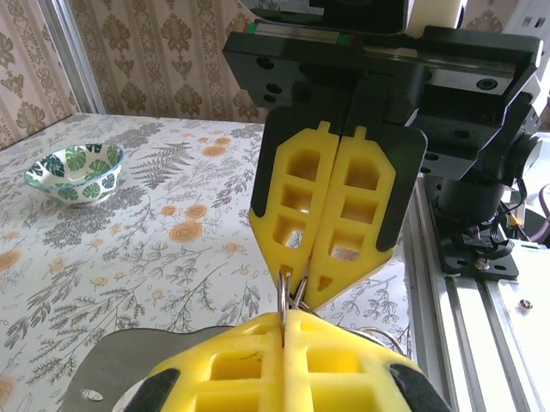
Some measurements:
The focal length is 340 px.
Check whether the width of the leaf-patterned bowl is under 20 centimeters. yep
